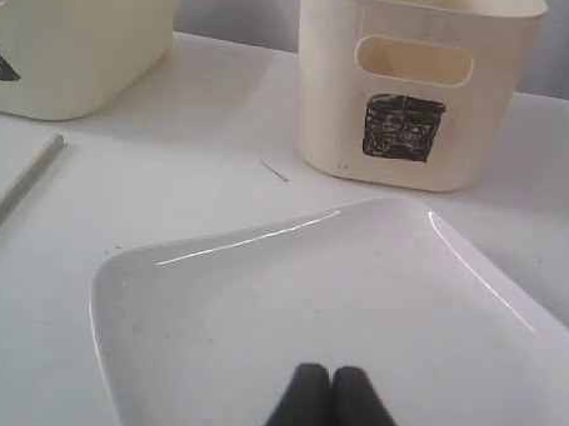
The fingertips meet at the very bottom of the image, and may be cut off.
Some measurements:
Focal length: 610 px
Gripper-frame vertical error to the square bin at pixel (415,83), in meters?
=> 0.030 meters up
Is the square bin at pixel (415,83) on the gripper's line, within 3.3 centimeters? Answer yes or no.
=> No
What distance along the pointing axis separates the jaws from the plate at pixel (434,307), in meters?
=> 0.237 meters
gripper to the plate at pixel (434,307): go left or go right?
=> Right
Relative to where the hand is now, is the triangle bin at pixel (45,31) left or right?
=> Left
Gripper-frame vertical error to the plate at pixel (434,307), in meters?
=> 0.097 meters down
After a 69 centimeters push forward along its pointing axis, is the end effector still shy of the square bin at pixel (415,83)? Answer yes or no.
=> No
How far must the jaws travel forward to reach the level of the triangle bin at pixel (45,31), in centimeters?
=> 36.3 centimeters
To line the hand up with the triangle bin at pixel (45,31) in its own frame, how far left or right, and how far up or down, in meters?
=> 0.198 meters left; 0.058 meters up
